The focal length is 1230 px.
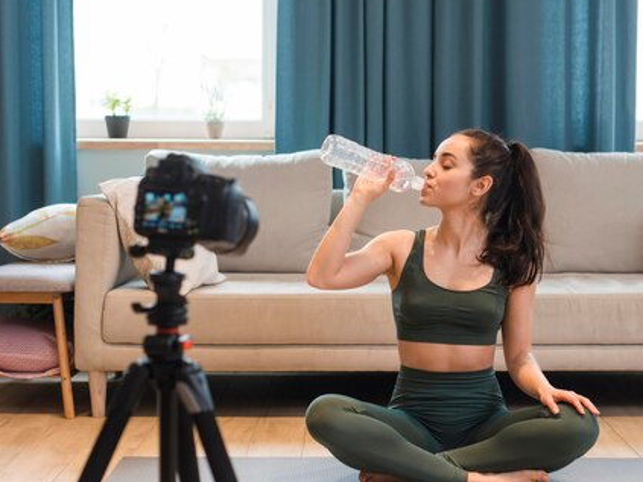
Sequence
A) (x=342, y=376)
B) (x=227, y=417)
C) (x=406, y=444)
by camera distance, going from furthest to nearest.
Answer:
(x=342, y=376) → (x=227, y=417) → (x=406, y=444)

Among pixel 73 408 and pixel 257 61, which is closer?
pixel 73 408

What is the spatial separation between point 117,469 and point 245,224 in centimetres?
159

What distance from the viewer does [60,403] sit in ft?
12.9

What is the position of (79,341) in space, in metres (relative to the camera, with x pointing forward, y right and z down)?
(3.66, -0.71, 0.30)

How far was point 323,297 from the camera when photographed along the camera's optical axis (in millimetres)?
3611

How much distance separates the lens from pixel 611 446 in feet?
10.8

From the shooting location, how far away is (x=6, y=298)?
372 centimetres

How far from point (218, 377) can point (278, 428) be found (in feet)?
2.92

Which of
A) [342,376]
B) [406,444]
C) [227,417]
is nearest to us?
[406,444]

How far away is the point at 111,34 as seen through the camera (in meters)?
4.84

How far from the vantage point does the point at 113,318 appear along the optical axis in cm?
363

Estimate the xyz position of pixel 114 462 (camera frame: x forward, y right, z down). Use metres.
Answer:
(3.10, -0.52, 0.56)

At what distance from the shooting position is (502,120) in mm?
4631

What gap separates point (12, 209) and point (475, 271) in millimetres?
2231

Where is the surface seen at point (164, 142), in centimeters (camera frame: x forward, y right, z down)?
(469, -59, -38)

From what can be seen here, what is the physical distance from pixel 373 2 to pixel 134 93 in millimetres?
1052

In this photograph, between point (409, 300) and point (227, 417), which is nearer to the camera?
point (409, 300)

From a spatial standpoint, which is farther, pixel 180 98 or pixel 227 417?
pixel 180 98

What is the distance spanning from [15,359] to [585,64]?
2324 mm

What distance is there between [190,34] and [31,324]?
1.50 meters

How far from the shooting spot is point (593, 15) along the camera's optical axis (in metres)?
4.54

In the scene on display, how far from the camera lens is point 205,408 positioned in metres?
1.59
